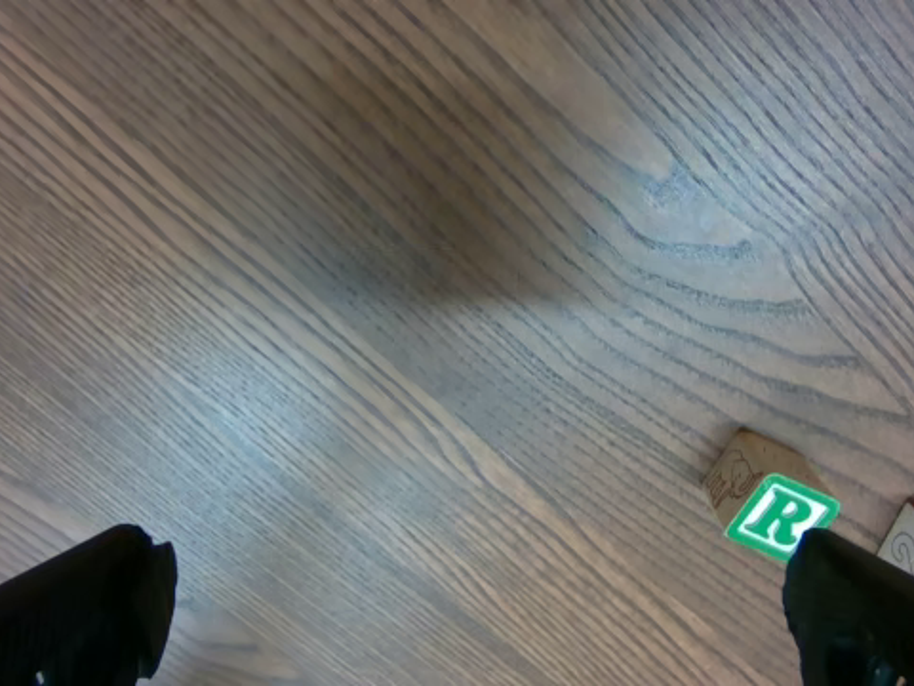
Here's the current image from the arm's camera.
Q: I need to line up with the cube at pixel x=770, y=498. How far sideways? Give it in cm.
A: 10.9 cm to the right
Q: If the gripper moves 7 cm in the direction it points, is it still short of the cube at pixel x=770, y=498, or not?
A: yes
